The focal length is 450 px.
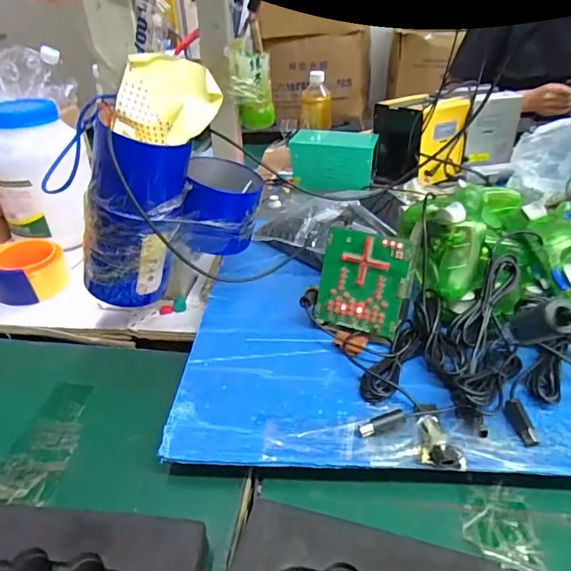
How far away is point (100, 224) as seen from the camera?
46.1 centimetres

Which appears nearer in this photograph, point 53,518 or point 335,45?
point 53,518

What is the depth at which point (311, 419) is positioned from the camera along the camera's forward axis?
1.365ft

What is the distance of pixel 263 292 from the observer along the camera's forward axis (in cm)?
56.7

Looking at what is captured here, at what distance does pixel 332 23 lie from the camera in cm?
204.6

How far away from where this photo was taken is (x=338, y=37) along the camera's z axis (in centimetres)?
207.7

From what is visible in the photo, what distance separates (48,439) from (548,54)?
5.687 feet

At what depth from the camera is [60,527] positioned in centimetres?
33.8

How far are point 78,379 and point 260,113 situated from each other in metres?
0.566

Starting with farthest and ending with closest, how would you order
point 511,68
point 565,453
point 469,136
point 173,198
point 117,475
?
point 511,68, point 469,136, point 173,198, point 117,475, point 565,453

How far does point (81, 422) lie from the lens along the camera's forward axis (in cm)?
46.5

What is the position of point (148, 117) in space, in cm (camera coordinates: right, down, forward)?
(-13.8, -16.9, 45.7)

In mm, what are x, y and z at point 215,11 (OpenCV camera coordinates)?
(-111, -432, 716)

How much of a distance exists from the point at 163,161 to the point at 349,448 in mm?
319

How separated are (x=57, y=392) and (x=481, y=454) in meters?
0.431

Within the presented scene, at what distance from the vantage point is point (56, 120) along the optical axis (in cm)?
65.3

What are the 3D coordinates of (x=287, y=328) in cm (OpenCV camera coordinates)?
(0.3, 5.0, 52.7)

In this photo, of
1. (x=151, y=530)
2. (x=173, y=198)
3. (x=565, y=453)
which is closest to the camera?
(x=151, y=530)

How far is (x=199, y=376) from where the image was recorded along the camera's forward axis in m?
0.463

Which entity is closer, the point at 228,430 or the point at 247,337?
the point at 228,430

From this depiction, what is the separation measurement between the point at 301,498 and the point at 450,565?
132 mm

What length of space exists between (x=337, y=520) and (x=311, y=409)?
10.7 cm

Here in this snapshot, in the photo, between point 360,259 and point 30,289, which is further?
point 30,289
